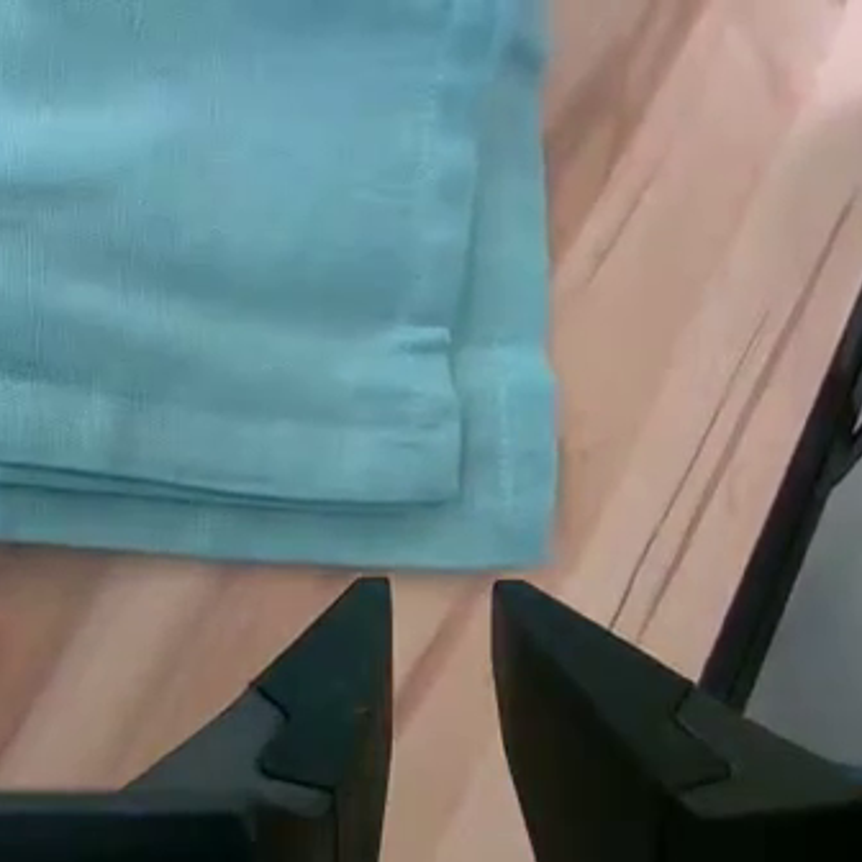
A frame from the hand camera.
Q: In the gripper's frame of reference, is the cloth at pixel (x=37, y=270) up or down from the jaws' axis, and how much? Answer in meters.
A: 0.038 m up
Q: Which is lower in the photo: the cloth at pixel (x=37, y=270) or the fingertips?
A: the fingertips
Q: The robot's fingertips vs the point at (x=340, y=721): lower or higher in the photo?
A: higher
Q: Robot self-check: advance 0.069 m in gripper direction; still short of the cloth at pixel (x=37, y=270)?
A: no
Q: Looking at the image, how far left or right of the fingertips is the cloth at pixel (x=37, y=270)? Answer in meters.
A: 0.067 m to the left
